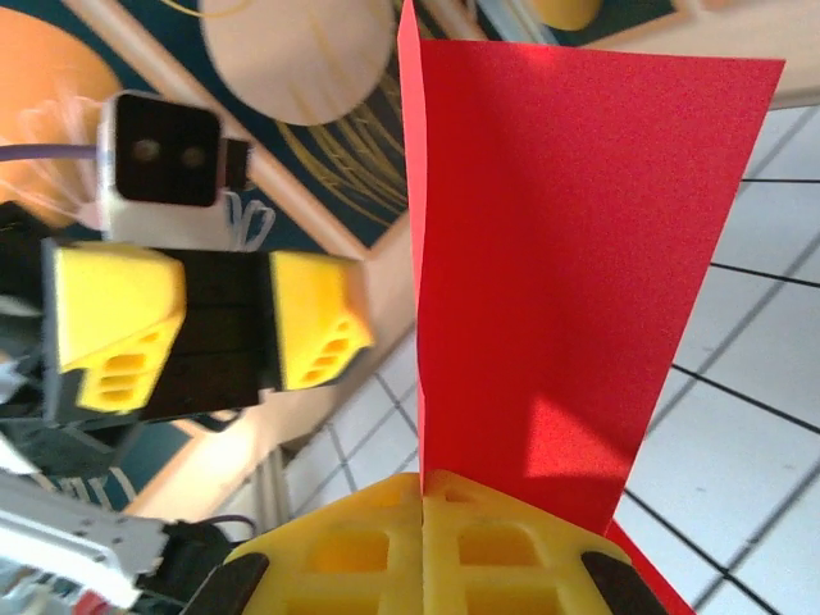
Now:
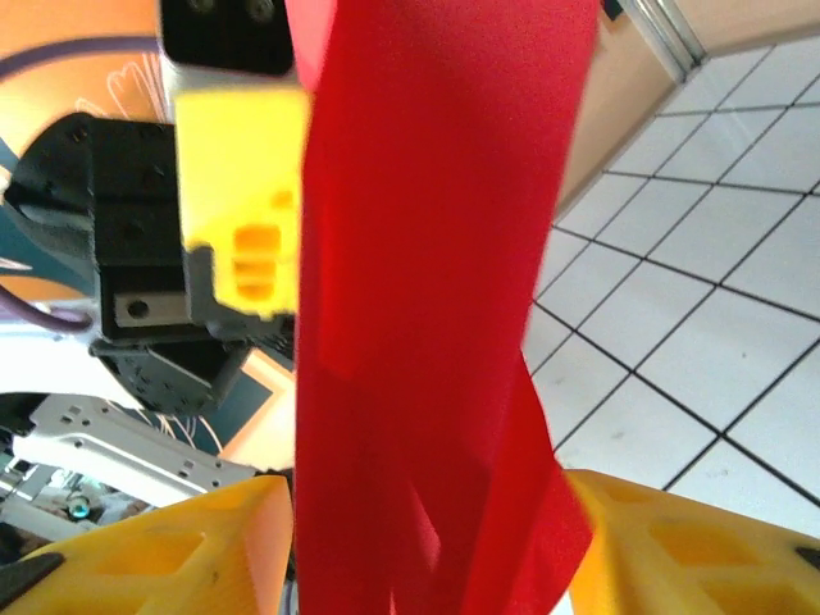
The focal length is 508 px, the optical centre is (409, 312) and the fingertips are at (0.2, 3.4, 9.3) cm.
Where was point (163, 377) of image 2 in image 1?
[59, 442]
